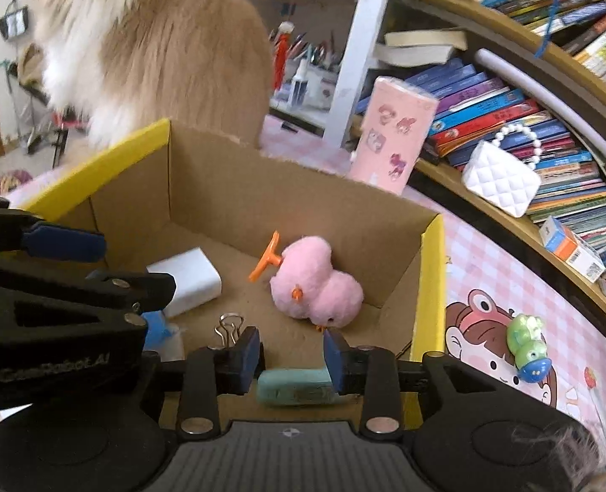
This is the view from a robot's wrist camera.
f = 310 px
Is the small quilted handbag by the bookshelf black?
No, the small quilted handbag by the bookshelf is white.

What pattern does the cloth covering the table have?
Pink and white checks

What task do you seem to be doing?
I seem to be reaching into a cardboard box to pick up or sort the small items in it.

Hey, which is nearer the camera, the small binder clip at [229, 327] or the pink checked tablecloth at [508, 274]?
small binder clip

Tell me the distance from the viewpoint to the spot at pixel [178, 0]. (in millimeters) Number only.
237

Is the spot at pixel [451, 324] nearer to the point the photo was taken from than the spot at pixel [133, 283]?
nope

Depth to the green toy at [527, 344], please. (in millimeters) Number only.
265

